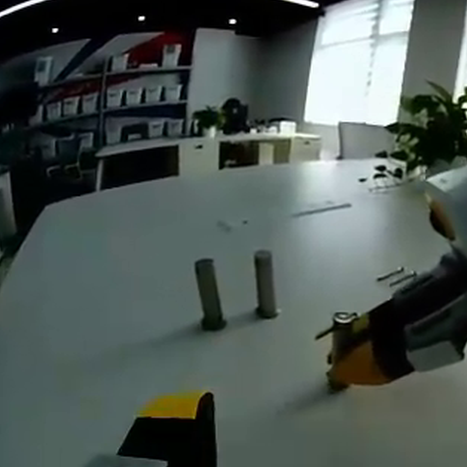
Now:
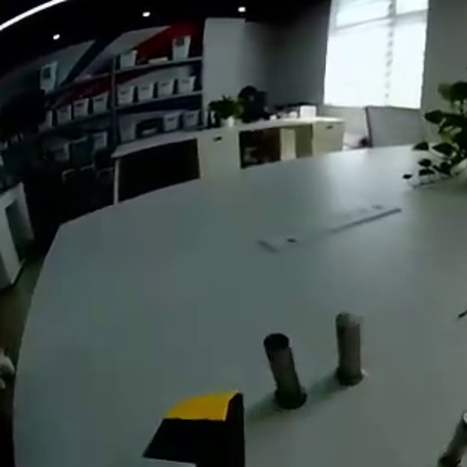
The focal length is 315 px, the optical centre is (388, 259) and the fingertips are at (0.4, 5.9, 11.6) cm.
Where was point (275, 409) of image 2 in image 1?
[200, 334]
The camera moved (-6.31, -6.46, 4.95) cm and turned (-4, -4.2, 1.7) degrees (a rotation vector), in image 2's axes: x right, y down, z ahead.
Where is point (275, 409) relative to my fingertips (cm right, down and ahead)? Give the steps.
Match in image 1: (200, 334)
Lens distortion: too large to triangulate
Depth by eye ≈ 22.1 cm
Right of the camera ≈ -9.0 cm
Down from the camera ≈ 12.1 cm
From the fingertips = (right, down, depth) − fingertips = (-9.0, 12.1, 22.1) − (0.4, 5.9, 11.6) = (-9.4, 6.2, 10.5) cm
Between the fingers? no
